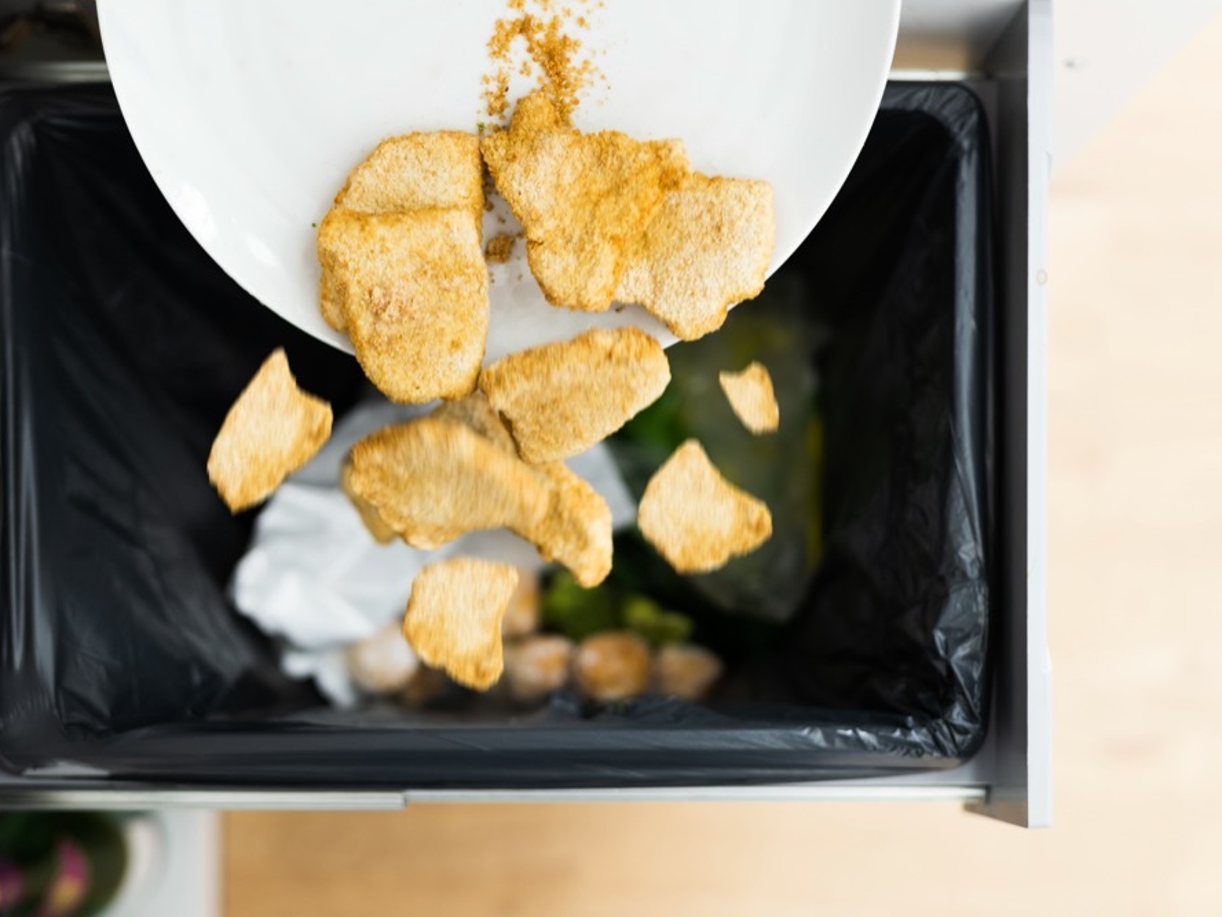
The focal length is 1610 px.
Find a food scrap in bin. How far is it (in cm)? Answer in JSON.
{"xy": [575, 388], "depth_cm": 51.3}
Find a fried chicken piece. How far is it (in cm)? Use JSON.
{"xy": [409, 193], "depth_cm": 51.1}
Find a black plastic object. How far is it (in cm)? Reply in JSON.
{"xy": [165, 539], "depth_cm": 67.4}
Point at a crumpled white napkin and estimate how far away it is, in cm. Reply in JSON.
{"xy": [352, 569], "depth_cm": 73.5}
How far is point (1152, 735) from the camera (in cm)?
91.0
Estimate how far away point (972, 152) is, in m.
0.602
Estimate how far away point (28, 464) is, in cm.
61.3
